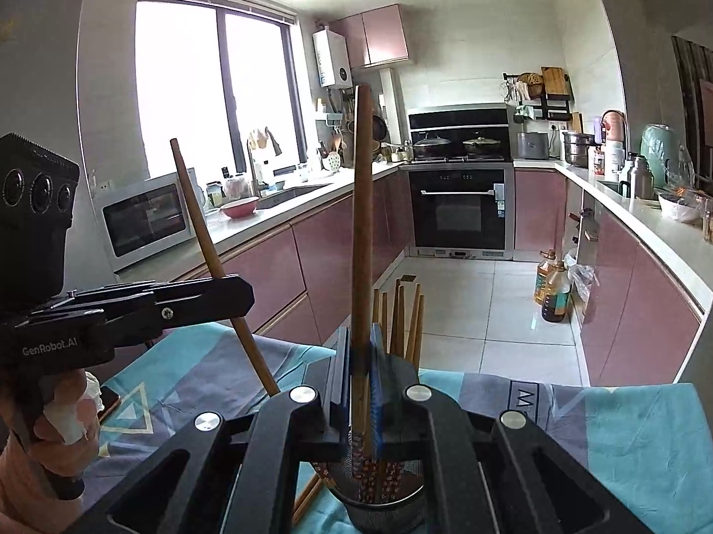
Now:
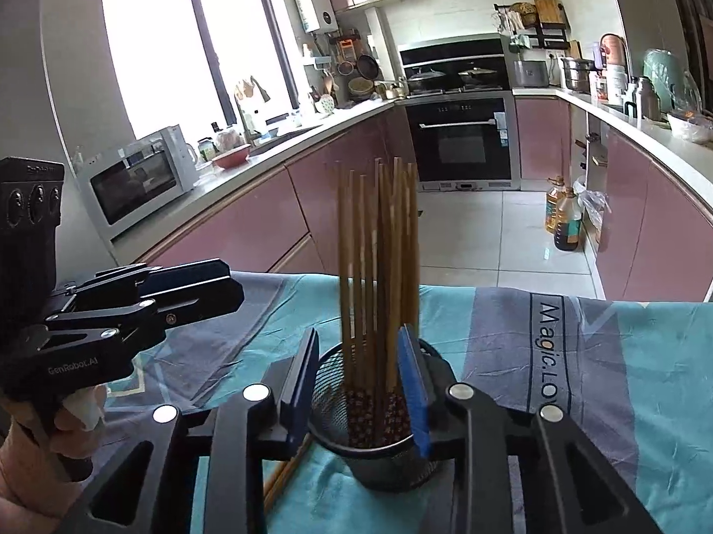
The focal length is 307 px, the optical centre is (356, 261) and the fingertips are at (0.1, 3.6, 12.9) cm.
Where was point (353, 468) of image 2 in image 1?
[351, 518]
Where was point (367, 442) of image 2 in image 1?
[368, 498]
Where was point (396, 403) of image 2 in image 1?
[396, 470]
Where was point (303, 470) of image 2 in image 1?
[310, 516]
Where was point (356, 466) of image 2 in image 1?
[355, 515]
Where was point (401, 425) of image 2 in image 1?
[397, 487]
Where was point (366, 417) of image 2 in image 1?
[370, 479]
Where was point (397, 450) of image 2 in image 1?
[394, 507]
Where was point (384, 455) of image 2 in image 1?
[382, 509]
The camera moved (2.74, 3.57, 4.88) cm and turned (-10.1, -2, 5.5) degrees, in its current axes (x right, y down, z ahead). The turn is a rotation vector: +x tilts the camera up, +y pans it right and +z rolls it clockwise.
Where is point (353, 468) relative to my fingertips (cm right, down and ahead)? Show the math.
Match in image 1: (351, 518)
Lens distortion: too large to triangulate
Depth ~ 17.2 cm
Right of the camera ~ -0.2 cm
Down from the camera ~ 14.0 cm
Offset = (right, down, depth) - fingertips = (-0.2, 14.0, 17.2) - (0.1, 3.6, 12.9) = (-0.3, 10.4, 4.3) cm
Would closing now pinch that exact spot? no
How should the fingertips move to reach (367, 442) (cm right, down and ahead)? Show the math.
Match in image 1: (368, 498)
Lens distortion: too large to triangulate
Depth ~ 17.5 cm
Right of the camera ~ 0.7 cm
Down from the camera ~ 11.9 cm
Offset = (right, down, depth) - fingertips = (0.7, 11.9, 17.5) - (0.1, 3.6, 12.9) = (0.6, 8.3, 4.6) cm
Would closing now pinch that exact spot? no
